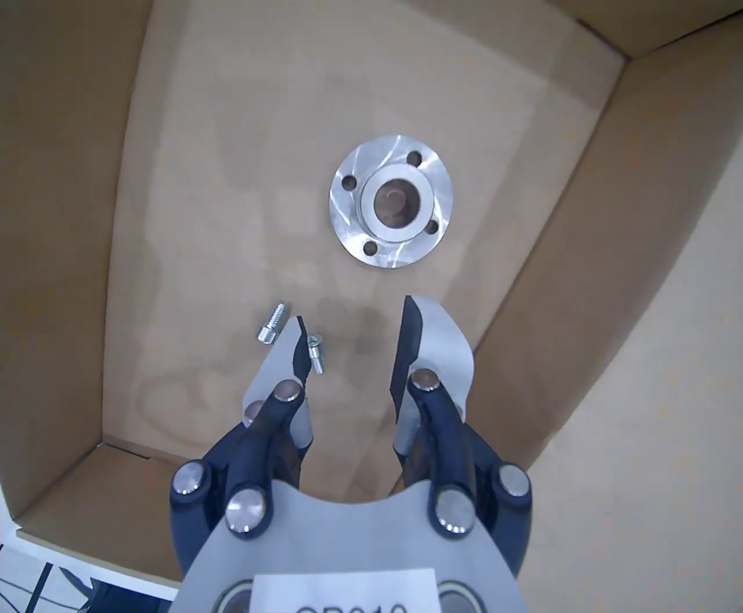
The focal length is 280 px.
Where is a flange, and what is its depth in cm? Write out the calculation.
Location: (390, 192)
Opposite edges: (391, 135), (391, 267)
Apparent span = 267 - 135 = 132 px
Real span ~ 5.8 cm
Distance from the camera = focal length * real span / apparent span = 280 * 5.8 / 132 = 12.3 cm
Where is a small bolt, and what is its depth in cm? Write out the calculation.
Location: (269, 331)
Opposite edges: (262, 342), (286, 304)
Apparent span = sqrt((286 - 262)**2 + (342 - 304)**2) = 45 px
Real span ~ 2.3 cm
Distance from the camera = focal length * real span / apparent span = 280 * 2.3 / 45 = 14.3 cm
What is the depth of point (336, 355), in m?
0.157
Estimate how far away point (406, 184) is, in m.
0.121
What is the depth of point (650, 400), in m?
0.095
